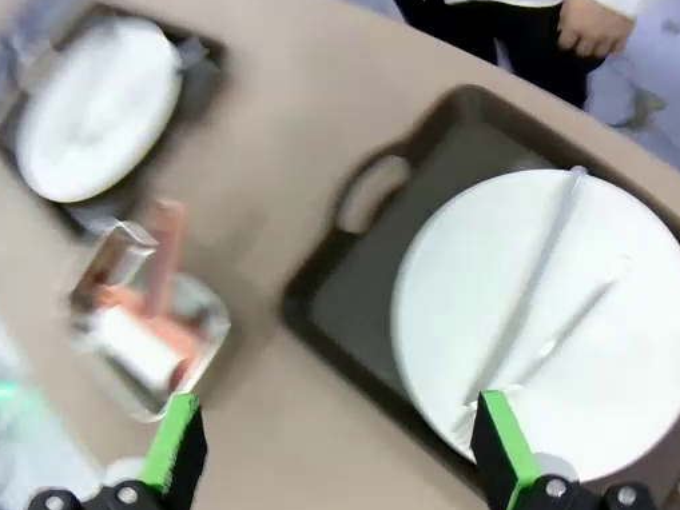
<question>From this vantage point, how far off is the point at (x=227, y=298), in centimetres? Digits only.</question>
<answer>46.0</answer>
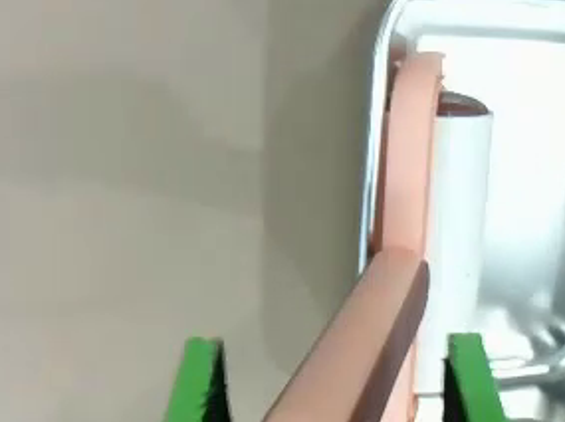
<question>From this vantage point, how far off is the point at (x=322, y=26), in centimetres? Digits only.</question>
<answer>25.2</answer>
